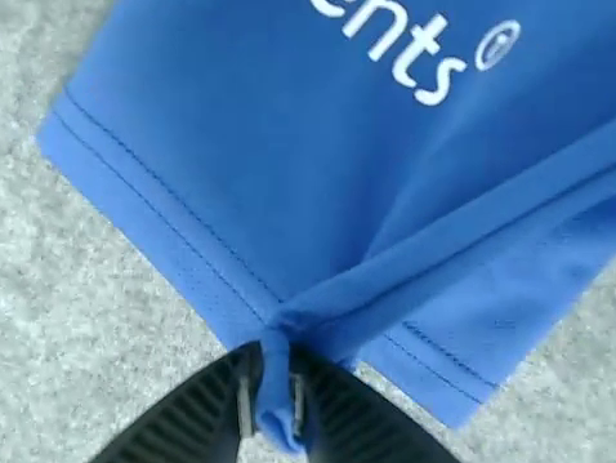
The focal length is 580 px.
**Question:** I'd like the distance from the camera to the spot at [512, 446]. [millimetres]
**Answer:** Roughly 194 millimetres

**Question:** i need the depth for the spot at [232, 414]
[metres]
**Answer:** Roughly 0.110 metres

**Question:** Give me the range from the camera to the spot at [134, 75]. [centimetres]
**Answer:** Roughly 16.6 centimetres

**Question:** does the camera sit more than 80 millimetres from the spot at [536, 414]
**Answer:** Yes

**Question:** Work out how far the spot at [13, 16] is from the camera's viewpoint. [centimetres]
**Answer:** Roughly 16.7 centimetres

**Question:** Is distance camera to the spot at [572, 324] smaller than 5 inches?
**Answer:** No

